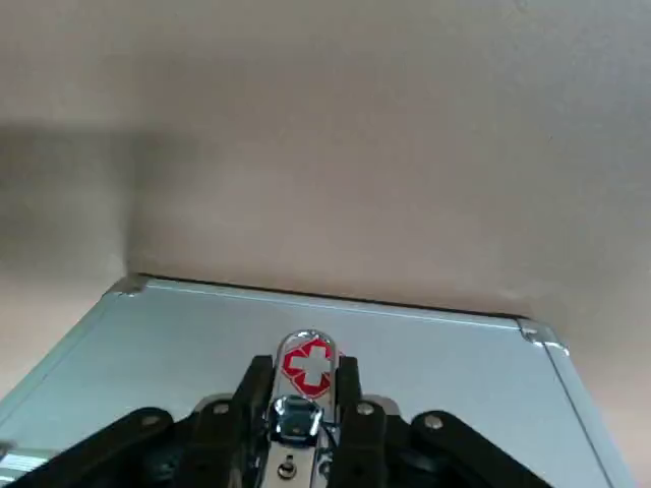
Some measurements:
### Please identify which of point (349, 208) and the red-cross latch @ (307, 366) is nearest the camera. Reply in plain English.
I'd say the red-cross latch @ (307, 366).

### How far from the camera would you say point (502, 248) is? Reply in plain English.
Looks like 19.6 cm.

### Give me the difference in range between point (220, 240) and point (170, 376), the first being farther. Reply in plain English.
4.6 cm, approximately.

### Please compute the straight-line distance between the red-cross latch @ (307, 366) and point (403, 187). Reply in plain English.
~9.2 cm

### Is it more than 10 cm from the camera to point (467, 345)? Return a boolean.
true

